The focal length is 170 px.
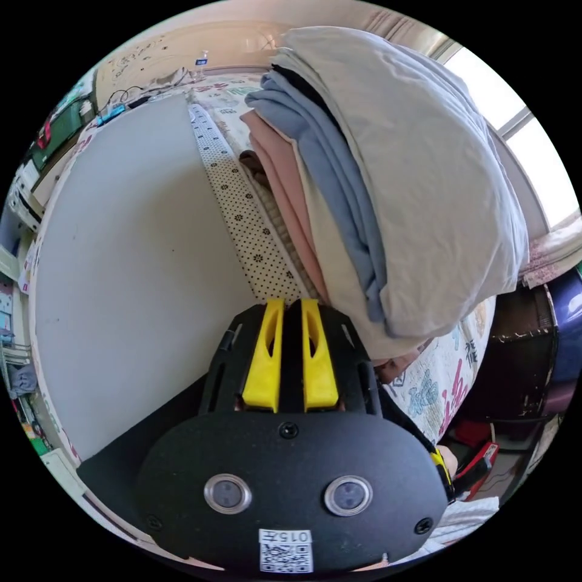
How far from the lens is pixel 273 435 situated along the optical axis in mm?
43

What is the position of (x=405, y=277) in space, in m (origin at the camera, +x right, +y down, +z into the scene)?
(0.089, -0.015, 0.117)

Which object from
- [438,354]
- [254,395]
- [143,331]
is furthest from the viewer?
[438,354]

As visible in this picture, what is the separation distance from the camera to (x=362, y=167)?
0.106 meters

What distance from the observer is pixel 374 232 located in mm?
128

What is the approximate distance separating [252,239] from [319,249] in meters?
0.085

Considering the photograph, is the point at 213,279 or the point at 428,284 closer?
the point at 428,284

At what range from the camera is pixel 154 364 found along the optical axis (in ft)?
0.446

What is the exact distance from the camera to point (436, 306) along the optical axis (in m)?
0.111

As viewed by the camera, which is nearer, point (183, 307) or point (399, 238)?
point (399, 238)

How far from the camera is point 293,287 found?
19.7 cm

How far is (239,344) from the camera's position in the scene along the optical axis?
8.3cm

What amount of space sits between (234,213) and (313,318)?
7.07 inches

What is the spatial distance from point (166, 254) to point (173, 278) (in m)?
0.034

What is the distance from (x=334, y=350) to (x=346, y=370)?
0.041 feet

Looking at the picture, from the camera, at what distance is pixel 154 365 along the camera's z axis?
0.136 metres

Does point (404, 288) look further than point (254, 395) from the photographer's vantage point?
Yes

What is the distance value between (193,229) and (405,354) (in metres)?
0.295

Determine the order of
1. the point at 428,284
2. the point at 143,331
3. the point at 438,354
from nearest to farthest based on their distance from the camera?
the point at 428,284 < the point at 143,331 < the point at 438,354

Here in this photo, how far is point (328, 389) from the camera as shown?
0.064 metres

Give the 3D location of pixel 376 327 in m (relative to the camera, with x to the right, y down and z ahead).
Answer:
(0.083, 0.031, 0.156)

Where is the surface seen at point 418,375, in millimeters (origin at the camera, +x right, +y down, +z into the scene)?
(216, 136, 227)

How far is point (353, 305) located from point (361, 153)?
0.452 ft
